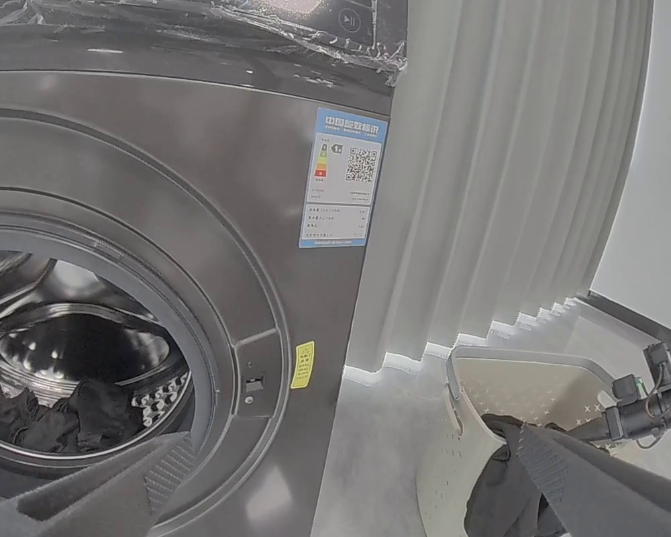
Prompt: Tell me which of the machine at (107, 147) and the point at (161, 378) sits nearer to the lens.
Response: That's the machine at (107, 147).

Prompt: From where this photo was taken, how far away is the point at (476, 333)? Answer in cm.
Response: Maybe 135.2 centimeters.

Prompt: Depth to the point at (619, 90), please. Answer in cm.
Response: It's roughly 130.7 centimeters from the lens.

Prompt: Could you estimate how far the point at (548, 78) is from the camera? Answer in cm.
Response: Roughly 98.1 centimeters from the viewpoint.

Prompt: How far back from the lens is the point at (304, 5)? Answer in cm.
Response: Its depth is about 19.6 centimeters.

Prompt: closer one? the point at (369, 425) / the point at (94, 190)
Response: I'd say the point at (94, 190).

